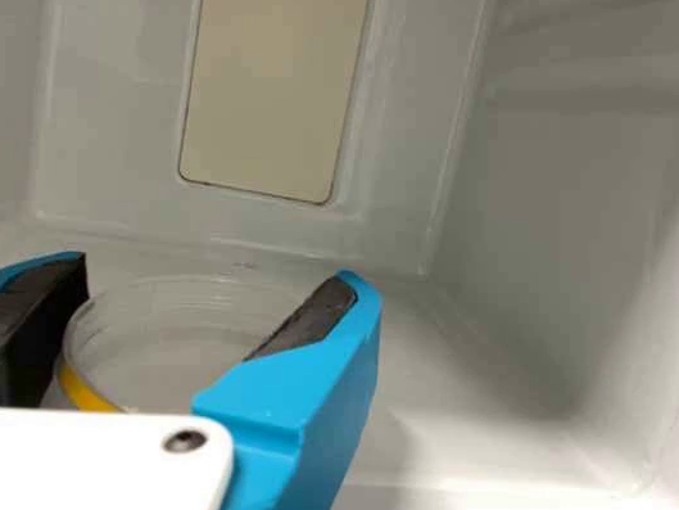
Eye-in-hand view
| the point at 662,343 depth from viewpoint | 16.9 centimeters |
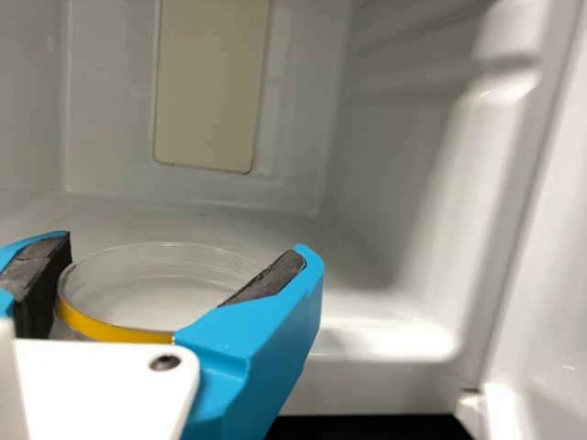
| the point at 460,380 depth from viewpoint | 18.4 centimeters |
